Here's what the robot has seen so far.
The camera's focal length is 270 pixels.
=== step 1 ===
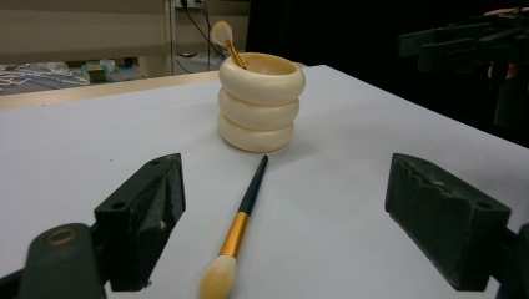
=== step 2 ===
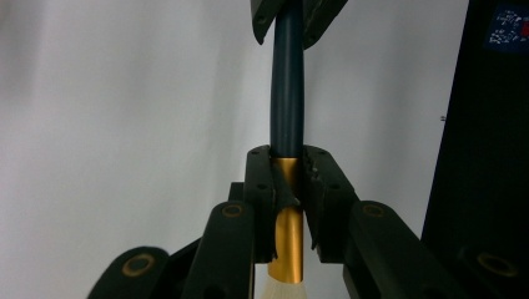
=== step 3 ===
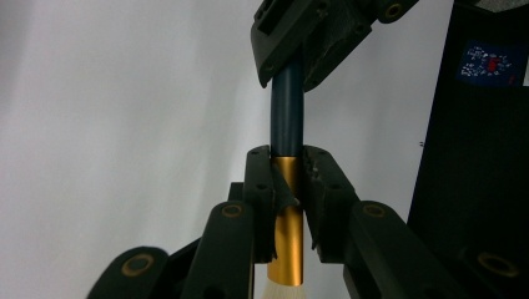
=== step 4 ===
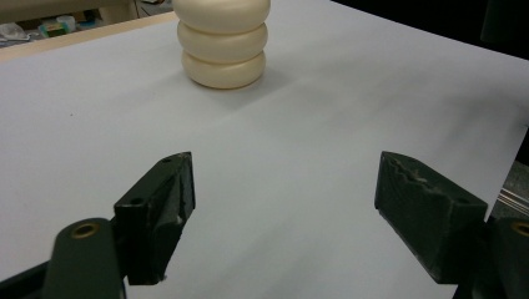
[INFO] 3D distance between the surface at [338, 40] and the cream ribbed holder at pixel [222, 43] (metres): 0.260
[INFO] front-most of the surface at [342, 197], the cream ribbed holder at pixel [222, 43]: surface at [342, 197]
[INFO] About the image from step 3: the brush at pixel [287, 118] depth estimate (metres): 0.090
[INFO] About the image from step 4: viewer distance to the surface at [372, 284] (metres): 0.173
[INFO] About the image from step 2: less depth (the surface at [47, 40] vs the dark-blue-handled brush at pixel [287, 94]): dark-blue-handled brush at pixel [287, 94]
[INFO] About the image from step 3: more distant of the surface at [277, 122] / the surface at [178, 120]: surface at [178, 120]
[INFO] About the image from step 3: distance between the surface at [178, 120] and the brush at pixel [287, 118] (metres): 0.085
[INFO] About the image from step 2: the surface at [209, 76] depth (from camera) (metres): 0.154
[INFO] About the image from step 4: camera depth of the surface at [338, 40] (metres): 0.457
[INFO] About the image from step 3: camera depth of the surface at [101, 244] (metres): 0.146
